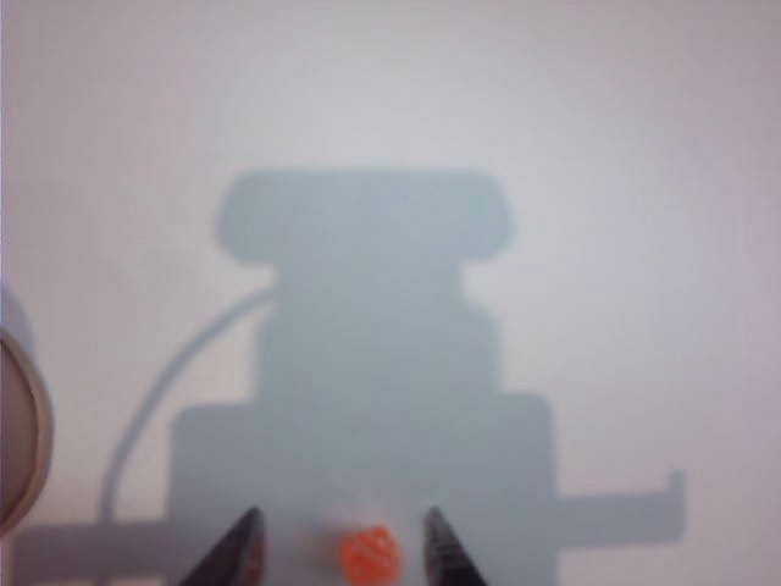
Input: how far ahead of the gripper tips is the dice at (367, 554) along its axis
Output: 2.9 cm.
